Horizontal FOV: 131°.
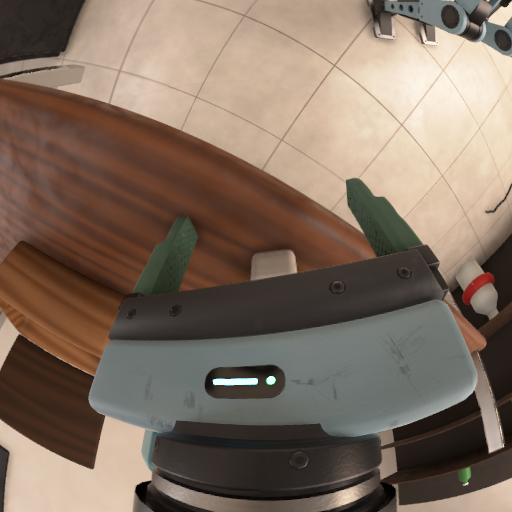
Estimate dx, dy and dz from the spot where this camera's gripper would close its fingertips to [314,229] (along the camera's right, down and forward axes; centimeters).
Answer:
(3.6, 1.3, 1.1)

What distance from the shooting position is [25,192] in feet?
0.434

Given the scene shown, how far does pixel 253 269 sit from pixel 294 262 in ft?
0.097

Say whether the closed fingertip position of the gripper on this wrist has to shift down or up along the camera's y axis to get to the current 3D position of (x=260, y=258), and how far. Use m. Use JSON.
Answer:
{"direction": "down", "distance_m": 0.034}

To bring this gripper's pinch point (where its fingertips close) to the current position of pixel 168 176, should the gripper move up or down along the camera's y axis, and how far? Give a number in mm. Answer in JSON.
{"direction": "up", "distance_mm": 20}

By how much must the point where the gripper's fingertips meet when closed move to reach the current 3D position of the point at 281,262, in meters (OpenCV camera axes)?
(0.011, 0.037, 0.008)

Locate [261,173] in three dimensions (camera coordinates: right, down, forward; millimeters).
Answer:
(4, -58, 150)

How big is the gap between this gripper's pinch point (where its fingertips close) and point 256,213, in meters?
0.008

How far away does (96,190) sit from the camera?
0.454 ft

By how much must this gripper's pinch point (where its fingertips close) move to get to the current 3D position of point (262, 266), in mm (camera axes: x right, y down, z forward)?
(-3, 40, 9)

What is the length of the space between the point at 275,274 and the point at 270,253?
22 mm

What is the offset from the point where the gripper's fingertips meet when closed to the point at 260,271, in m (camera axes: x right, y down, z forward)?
(-0.004, 0.043, 0.006)

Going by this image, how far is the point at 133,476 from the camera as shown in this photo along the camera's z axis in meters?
0.689

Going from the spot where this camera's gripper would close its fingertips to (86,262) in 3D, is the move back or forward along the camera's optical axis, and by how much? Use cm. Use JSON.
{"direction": "forward", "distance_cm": 4.3}

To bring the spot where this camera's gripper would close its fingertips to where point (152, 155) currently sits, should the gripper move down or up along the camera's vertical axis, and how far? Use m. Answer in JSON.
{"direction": "up", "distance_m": 0.032}

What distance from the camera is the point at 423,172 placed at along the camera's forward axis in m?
0.825

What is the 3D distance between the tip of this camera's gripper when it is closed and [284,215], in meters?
0.014

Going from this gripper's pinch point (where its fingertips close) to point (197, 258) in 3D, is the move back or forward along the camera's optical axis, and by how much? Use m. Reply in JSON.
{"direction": "forward", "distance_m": 0.033}

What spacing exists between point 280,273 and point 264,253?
0.082 feet

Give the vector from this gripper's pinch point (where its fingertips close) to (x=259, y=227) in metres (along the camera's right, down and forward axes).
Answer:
(-0.005, 0.012, 0.011)
